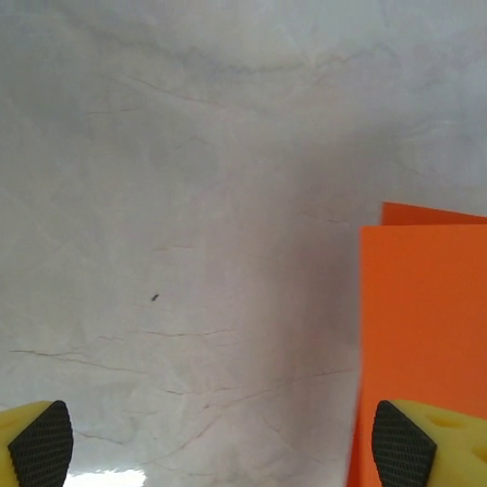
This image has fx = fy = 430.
Ignoring left-right and up-down, how far ahead of the fingers along the approach axis is the orange sheet at 466,304? -> 65 mm
Align with the orange sheet at 466,304: left or right? -> right
